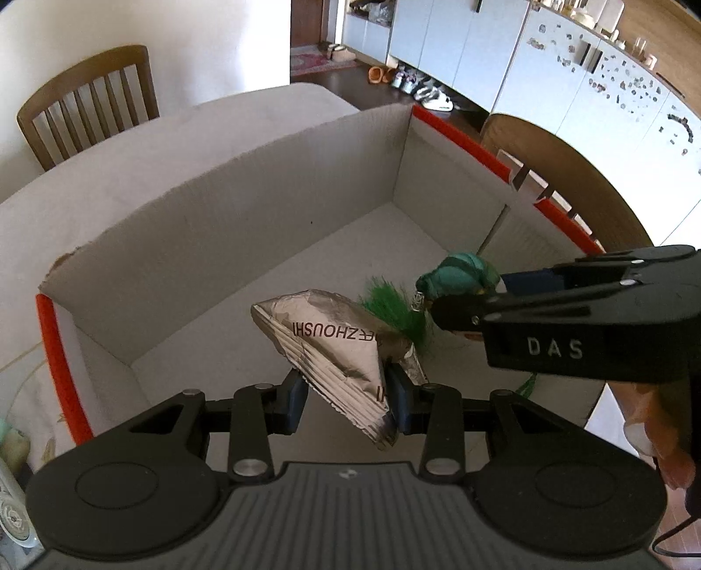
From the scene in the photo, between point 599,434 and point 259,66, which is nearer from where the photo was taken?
point 599,434

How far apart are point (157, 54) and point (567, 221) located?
3.850ft

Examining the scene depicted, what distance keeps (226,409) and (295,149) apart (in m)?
0.156

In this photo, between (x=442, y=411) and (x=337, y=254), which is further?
(x=337, y=254)

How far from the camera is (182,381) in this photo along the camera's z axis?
20.2 centimetres

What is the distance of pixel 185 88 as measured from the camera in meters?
0.877

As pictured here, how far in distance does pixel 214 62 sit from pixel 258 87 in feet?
0.744

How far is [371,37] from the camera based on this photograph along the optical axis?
6.667ft

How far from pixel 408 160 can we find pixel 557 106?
1.677 m

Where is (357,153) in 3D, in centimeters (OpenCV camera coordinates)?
(0.7, -10.1, 22.5)

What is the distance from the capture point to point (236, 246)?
20.9 centimetres

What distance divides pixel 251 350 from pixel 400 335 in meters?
0.122

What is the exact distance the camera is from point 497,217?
0.219m

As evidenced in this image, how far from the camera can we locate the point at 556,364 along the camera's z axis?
8.7cm

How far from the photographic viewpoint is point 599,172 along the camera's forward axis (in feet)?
1.191

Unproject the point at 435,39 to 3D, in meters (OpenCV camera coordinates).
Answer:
(0.575, -1.652, 1.618)

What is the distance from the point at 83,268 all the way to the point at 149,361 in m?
0.100

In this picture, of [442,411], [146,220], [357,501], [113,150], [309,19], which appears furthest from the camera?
[309,19]

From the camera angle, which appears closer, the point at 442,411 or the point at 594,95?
the point at 442,411

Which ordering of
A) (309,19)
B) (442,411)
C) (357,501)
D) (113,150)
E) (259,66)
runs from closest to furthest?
(357,501), (442,411), (113,150), (259,66), (309,19)

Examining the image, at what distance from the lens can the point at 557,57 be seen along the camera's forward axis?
1.064 m

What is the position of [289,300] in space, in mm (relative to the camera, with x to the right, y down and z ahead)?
(-28, 4, 155)

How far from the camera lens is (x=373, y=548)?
0.039 m
